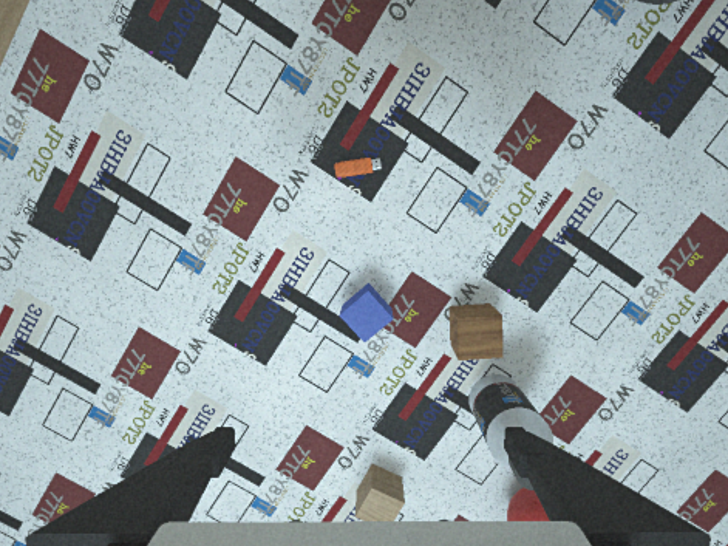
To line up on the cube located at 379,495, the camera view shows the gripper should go down.
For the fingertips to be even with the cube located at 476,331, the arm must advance 0.152 meters.
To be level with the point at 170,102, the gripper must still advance 0.186 meters.
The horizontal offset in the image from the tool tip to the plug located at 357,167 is 0.010 meters to the left.
